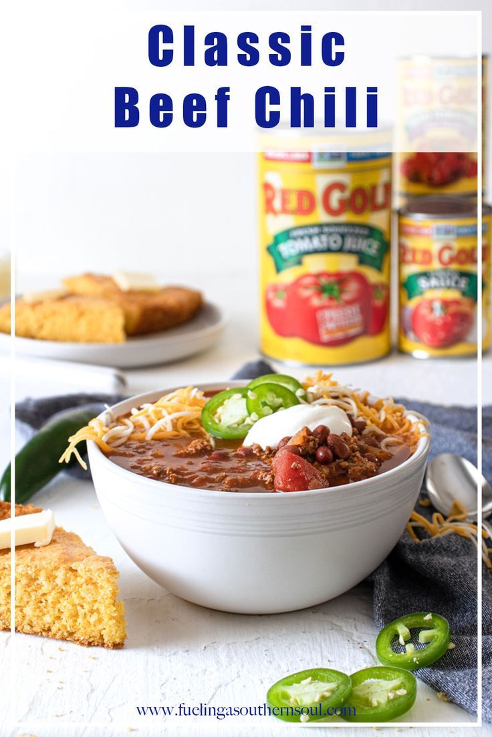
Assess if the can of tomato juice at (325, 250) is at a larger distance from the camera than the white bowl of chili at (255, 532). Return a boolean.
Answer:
true
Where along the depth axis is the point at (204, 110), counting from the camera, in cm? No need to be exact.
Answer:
70 centimeters
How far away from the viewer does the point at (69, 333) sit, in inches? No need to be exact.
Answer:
49 inches
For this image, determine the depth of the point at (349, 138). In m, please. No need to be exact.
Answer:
1.12 meters
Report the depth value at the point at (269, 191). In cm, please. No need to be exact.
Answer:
115 centimeters
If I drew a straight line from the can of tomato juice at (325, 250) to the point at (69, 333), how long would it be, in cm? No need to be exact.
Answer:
22 centimeters
